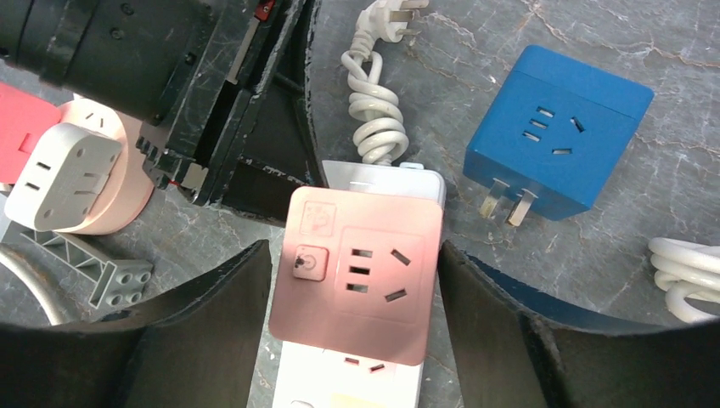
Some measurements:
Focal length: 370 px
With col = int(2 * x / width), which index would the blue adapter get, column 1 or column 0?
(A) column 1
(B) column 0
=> (A)
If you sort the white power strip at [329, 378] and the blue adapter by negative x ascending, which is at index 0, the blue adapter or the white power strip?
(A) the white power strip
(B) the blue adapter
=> (B)
